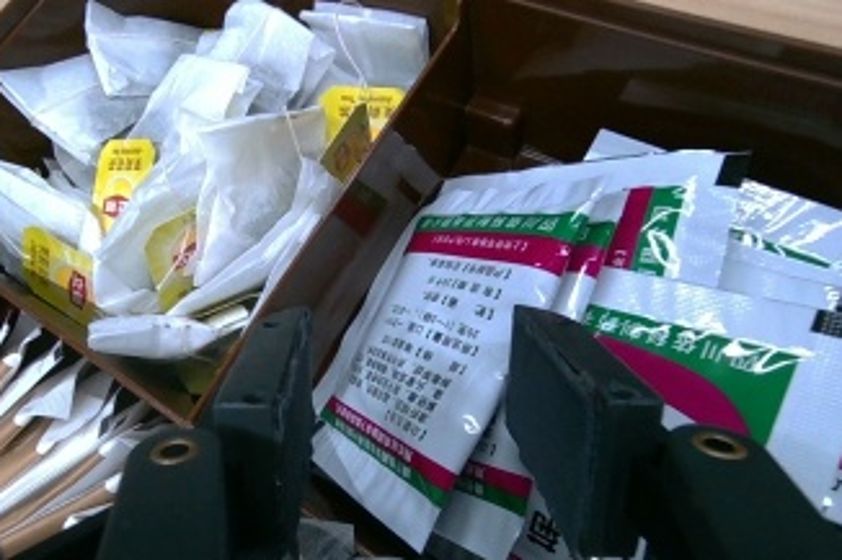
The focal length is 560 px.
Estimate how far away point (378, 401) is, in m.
0.127
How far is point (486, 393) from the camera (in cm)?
11.0
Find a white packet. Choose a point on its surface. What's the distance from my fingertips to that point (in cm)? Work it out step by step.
Where the fingertips would meet: pixel (407, 342), depth ≈ 11.2 cm
White packet: pixel (406, 393), depth ≈ 12.1 cm
Forward = object depth - fingertip depth = 12.1 - 11.2 = 0.9 cm
Right of the fingertips ≈ 0.1 cm
Down from the fingertips ≈ 1.2 cm
Distance = √(forward² + right² + down²) = √(0.9² + 0.1² + 1.2²) = 1.5 cm
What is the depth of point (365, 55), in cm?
16.1
